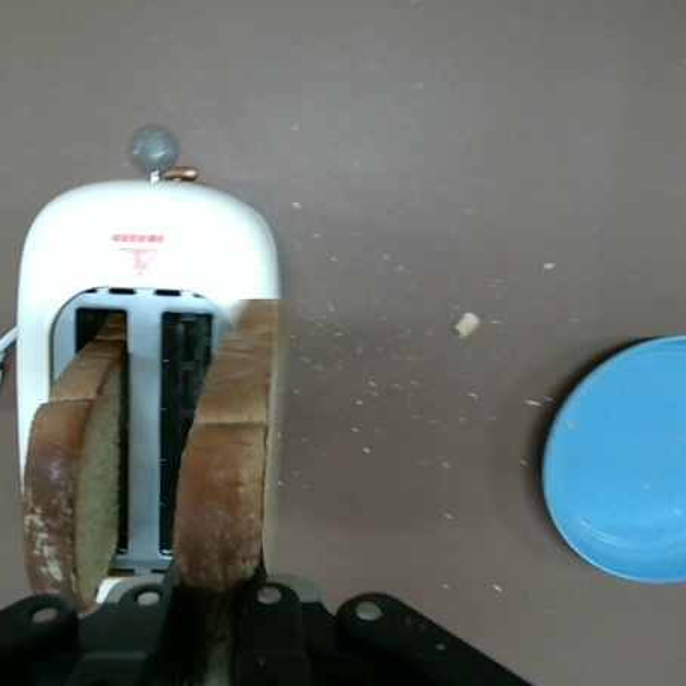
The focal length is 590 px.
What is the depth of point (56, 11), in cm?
40.0
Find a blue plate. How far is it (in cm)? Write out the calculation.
Position in the image: (641, 451)
Edges: (639, 345), (639, 579)
Size in the image = 579 - 345 = 234 px
Real size ~ 18.8 cm
Depth = focal length * real size / size in the image = 590 * 18.8 / 234 = 47.4 cm
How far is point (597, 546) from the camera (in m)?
0.463
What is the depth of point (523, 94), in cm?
41.5
